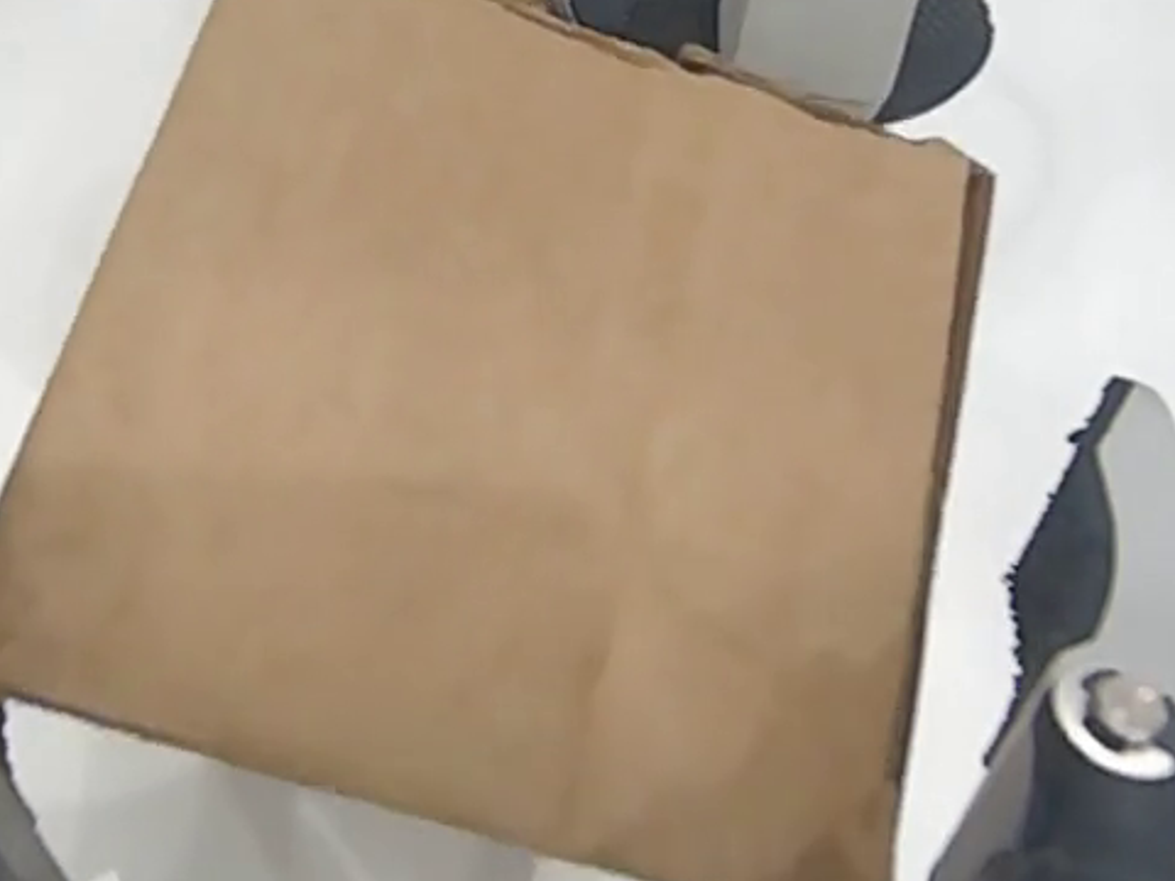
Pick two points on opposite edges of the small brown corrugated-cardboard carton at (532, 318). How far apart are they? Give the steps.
Actual size ≈ 8.3 cm
Edges: (126, 206), (948, 433)
Size in pixels = √((948 - 126)² + (433 - 206)²) = 853 px
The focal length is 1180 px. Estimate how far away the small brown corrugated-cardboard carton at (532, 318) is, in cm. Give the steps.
Distance from the camera = focal length × actual size / size in pixels = 1180 × 8.3 / 853 = 11.5 cm
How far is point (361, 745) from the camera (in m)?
0.094
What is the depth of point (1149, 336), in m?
0.223
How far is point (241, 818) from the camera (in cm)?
16.3
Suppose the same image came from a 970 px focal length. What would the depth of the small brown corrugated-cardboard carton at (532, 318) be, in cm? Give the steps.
Distance from the camera = focal length × actual size / size in pixels = 970 × 8.3 / 853 = 9.4 cm
